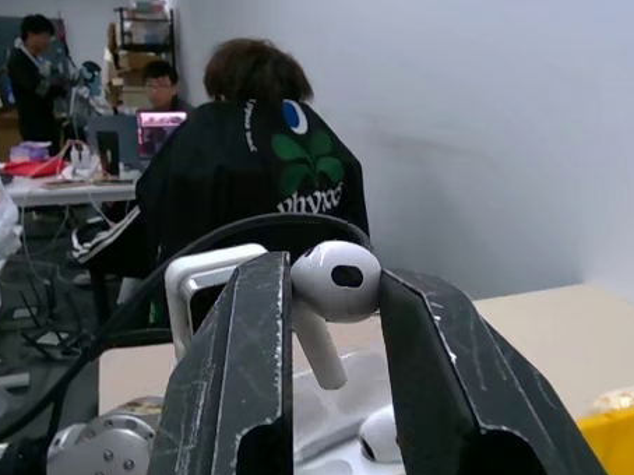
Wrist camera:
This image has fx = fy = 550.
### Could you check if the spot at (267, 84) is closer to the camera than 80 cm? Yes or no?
No.

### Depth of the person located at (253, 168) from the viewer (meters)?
I'd estimate 1.027 m.

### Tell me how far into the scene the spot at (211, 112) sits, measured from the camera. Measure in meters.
It's roughly 1.076 m from the lens.

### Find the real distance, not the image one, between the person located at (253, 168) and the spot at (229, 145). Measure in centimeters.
Just about 6.4 cm.

